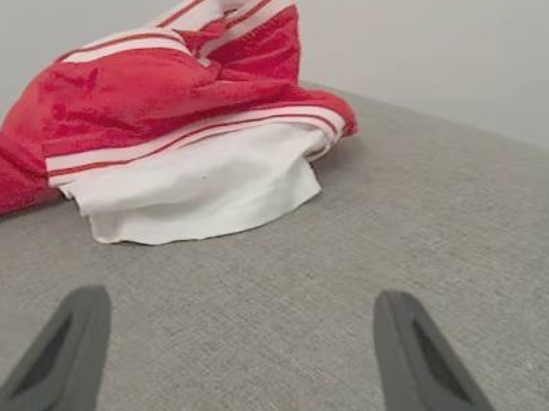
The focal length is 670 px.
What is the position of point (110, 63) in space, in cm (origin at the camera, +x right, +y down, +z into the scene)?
(-8.9, -7.8, 36.3)

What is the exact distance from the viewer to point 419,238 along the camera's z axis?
0.31 metres

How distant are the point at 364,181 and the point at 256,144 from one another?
6.3 centimetres

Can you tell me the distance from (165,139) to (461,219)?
0.536 feet

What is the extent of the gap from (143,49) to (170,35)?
0.03 m

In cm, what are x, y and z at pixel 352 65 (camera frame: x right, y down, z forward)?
(8.7, -15.9, 77.4)

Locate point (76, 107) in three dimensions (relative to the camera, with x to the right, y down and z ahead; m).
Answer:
(-0.110, -0.055, 0.370)

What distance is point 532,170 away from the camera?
1.188 feet

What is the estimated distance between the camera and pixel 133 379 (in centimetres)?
24.8

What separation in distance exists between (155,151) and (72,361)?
288 millimetres

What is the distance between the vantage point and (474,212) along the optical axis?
32.2cm

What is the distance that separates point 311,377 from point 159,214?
135 mm

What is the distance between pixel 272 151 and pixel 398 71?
0.41 meters

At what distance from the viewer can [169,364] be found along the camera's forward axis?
253mm

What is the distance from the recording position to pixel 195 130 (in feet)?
1.21

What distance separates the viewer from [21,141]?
375mm

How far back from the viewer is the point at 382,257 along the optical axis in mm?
296

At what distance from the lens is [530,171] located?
1.176 feet
